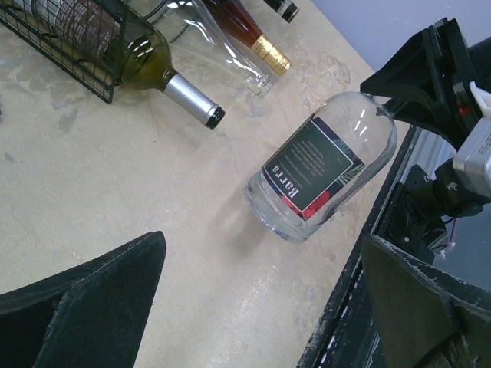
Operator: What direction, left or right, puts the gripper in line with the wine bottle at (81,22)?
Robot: I'd say left.
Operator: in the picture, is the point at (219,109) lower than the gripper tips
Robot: No.
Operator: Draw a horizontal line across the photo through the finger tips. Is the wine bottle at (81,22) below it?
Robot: No.
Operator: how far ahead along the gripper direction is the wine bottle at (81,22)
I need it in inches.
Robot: The wine bottle at (81,22): 10.0 in.
